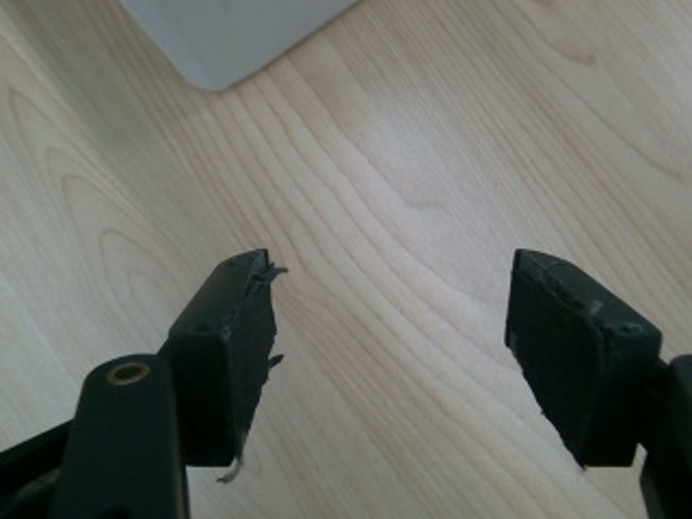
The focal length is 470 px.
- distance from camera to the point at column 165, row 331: 203 millimetres
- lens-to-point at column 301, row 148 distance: 207 millimetres
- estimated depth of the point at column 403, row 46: 210 millimetres
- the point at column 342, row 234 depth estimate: 205 millimetres
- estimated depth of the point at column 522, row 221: 206 millimetres
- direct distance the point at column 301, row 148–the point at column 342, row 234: 42 millimetres
